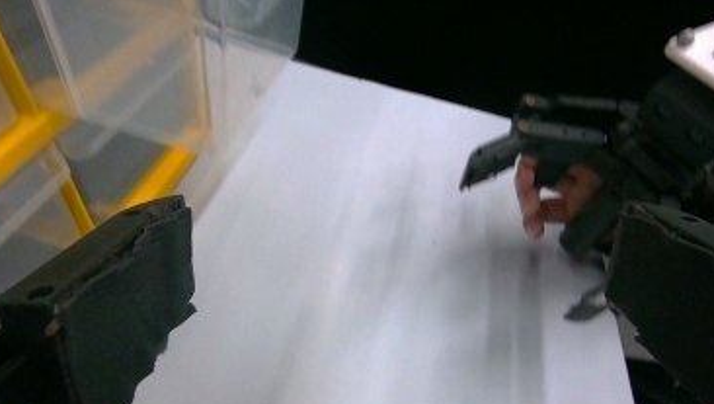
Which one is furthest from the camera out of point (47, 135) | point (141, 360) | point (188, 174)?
point (188, 174)

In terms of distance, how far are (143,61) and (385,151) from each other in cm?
26.1

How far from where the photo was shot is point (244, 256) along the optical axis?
299 mm

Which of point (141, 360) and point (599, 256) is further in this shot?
point (599, 256)

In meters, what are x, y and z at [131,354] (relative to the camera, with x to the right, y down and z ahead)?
(-0.037, 0.025, 0.070)

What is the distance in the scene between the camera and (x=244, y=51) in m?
0.173

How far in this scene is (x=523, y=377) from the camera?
0.274 m

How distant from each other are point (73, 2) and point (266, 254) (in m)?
0.192

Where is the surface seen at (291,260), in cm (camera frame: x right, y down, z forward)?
(-4.7, 4.2, 30.3)

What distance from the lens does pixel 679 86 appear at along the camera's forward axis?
20.6 cm

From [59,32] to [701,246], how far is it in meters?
0.206

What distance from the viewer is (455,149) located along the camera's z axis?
1.368ft

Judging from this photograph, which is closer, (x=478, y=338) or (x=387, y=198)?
(x=478, y=338)

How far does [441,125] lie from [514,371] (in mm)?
251

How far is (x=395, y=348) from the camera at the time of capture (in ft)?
0.897

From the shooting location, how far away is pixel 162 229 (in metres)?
0.079

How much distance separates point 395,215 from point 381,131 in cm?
10.6

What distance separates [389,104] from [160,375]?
0.325m

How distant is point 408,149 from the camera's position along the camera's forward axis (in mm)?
406

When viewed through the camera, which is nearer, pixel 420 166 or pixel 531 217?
pixel 531 217

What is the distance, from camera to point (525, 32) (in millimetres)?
960

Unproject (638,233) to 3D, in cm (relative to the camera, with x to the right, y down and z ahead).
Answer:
(5.6, 0.6, 8.3)

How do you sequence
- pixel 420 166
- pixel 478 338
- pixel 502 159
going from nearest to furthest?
pixel 502 159 < pixel 478 338 < pixel 420 166
